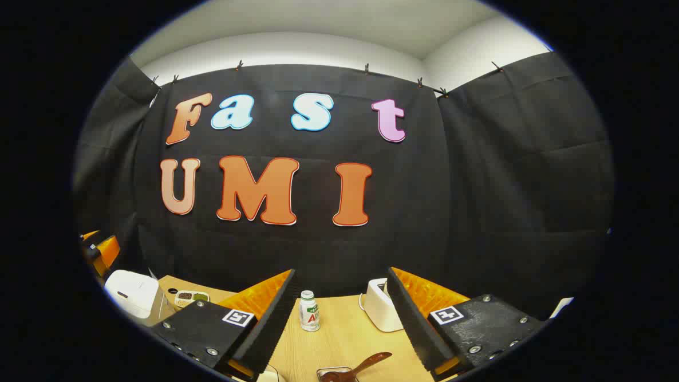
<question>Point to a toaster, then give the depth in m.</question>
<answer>x=380, y=312, 0.447 metres</answer>
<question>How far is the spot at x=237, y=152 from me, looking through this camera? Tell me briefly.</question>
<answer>The spot at x=237, y=152 has a depth from the camera of 0.738 metres.</answer>
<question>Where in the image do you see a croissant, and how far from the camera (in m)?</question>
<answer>No croissant in view, so I can't say.</answer>
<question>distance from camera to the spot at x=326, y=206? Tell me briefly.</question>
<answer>In this image, the depth of the spot at x=326, y=206 is roughly 0.796 metres.</answer>
